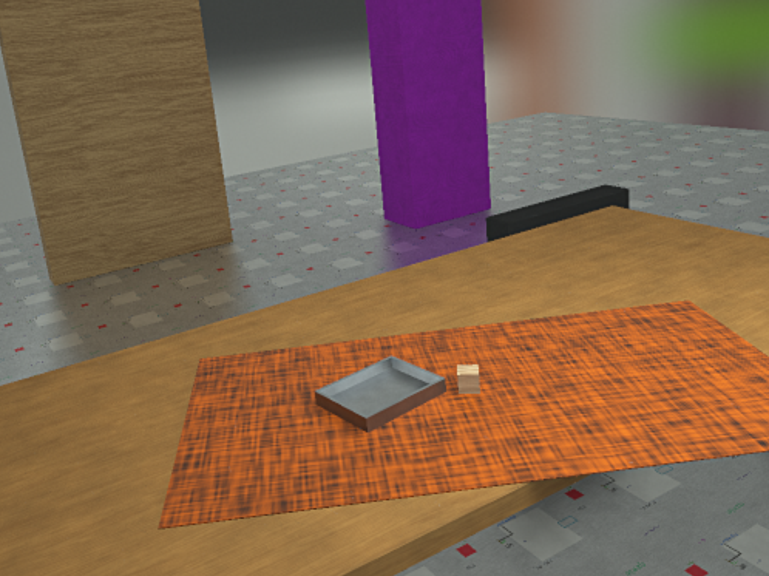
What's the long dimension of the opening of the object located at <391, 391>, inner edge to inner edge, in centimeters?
11.4
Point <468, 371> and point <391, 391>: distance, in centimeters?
9.4
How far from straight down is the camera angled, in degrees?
70
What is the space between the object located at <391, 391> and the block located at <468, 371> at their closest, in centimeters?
1.4
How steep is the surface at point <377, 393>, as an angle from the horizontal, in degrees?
0
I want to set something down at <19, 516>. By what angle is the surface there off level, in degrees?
0
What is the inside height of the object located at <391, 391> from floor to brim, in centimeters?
1.4
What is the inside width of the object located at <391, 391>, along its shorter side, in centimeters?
8.6
